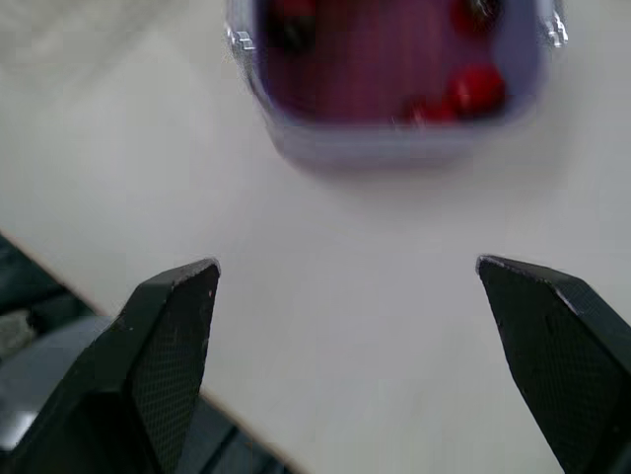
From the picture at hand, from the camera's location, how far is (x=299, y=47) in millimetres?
223

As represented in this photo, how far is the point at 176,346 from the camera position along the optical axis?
70mm

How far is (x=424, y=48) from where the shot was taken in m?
0.227

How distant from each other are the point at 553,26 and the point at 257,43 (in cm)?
13.6

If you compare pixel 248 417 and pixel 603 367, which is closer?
pixel 603 367

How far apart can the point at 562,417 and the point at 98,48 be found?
0.317m

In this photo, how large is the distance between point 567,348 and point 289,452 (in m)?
0.200

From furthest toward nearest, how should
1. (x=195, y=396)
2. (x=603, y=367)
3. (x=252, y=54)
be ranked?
(x=252, y=54) > (x=195, y=396) > (x=603, y=367)

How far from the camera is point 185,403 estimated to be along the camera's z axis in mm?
74

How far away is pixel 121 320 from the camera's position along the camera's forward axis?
0.211 feet

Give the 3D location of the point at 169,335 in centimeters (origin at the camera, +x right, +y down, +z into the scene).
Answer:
(-2.5, 1.7, 6.7)

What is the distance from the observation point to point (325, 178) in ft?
0.788

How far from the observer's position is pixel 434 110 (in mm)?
204

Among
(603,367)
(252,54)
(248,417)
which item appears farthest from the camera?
(248,417)

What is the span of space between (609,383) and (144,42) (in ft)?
0.993

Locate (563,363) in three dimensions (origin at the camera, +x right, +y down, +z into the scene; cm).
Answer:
(4.4, 2.2, 6.8)

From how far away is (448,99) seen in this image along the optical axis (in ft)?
0.688

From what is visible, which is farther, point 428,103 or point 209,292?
point 428,103

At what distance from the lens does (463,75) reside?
203 millimetres

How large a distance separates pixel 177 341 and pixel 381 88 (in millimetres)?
198

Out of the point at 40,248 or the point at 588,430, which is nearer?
the point at 588,430

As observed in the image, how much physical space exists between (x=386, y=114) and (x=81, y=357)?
0.662 ft

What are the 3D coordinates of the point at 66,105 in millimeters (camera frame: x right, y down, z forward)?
(-167, -89, 257)
